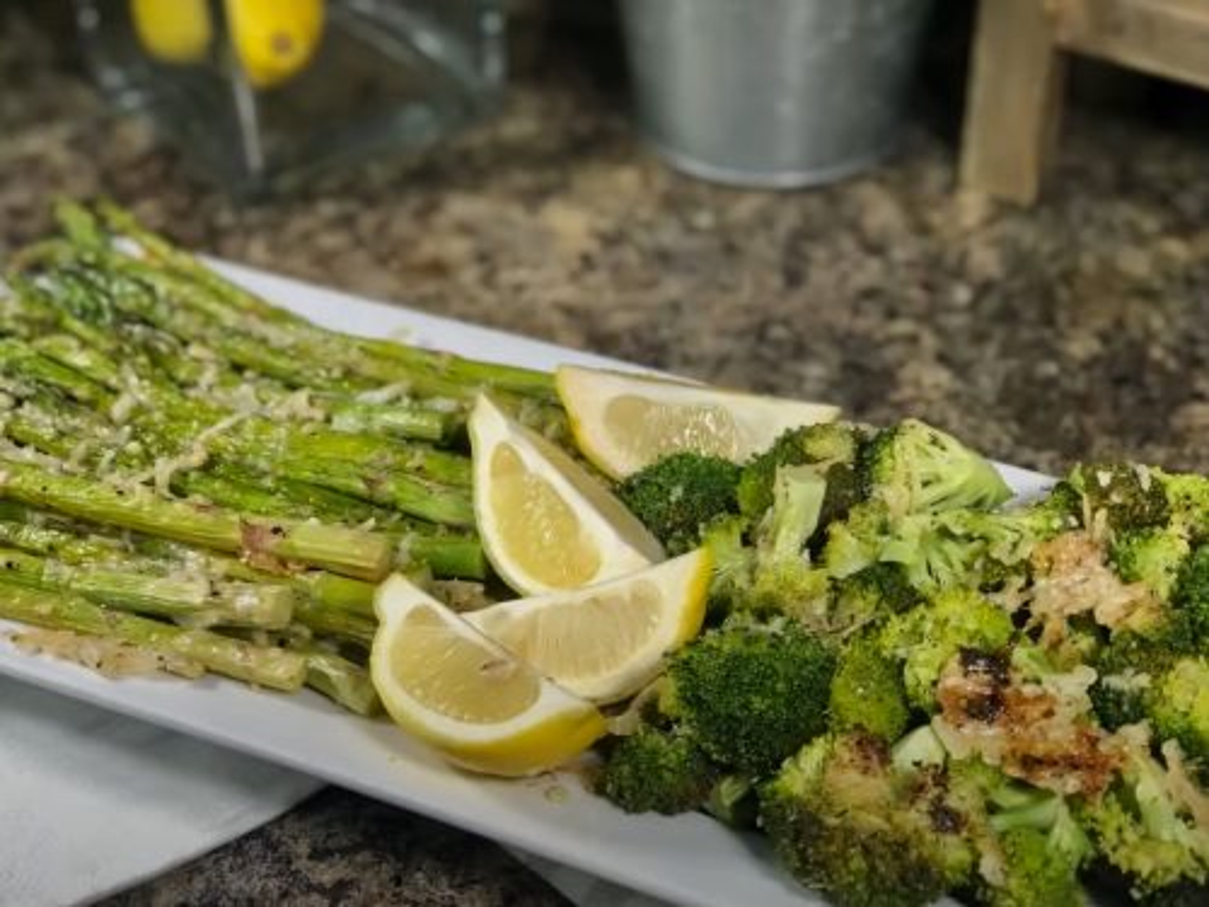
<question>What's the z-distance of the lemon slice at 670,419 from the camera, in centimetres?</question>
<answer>About 70.5 centimetres.</answer>
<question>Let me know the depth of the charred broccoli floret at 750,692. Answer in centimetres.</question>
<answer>Its depth is about 62.1 centimetres.</answer>
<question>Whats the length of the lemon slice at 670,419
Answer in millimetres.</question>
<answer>Maybe 68 millimetres.</answer>
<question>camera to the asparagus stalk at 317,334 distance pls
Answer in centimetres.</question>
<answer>It's roughly 76.4 centimetres from the lens.</answer>
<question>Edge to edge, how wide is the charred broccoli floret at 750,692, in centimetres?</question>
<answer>Roughly 3.9 centimetres.</answer>
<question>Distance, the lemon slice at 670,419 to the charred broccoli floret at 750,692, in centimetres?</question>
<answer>Somewhere around 10.7 centimetres.</answer>
